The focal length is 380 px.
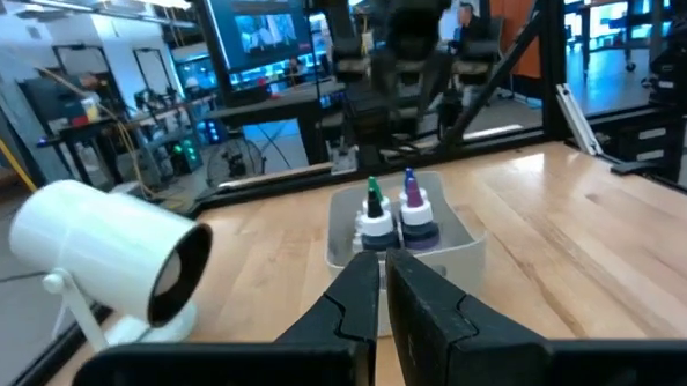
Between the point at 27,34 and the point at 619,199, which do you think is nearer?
the point at 619,199

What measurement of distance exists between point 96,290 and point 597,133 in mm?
855

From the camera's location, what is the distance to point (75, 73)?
4235mm

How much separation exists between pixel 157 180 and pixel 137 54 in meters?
1.690

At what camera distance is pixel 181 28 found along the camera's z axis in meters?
4.733

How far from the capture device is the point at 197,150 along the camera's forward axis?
179.77 inches

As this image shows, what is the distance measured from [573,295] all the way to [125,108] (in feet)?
16.575

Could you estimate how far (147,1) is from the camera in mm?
4511

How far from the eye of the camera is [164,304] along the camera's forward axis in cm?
37.6

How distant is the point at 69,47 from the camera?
4176 millimetres

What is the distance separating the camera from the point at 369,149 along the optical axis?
76.0 cm

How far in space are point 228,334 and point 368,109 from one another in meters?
0.473

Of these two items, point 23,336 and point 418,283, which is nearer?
point 418,283

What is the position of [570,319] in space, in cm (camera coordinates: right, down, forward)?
(19.4, 10.8, 31.7)

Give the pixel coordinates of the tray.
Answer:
[400, 242]

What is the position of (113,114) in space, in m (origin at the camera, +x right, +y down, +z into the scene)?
(-2.419, -0.822, 3.920)

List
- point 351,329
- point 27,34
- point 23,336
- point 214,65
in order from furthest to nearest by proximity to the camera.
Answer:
1. point 27,34
2. point 23,336
3. point 214,65
4. point 351,329

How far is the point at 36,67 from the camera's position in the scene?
13.571 feet
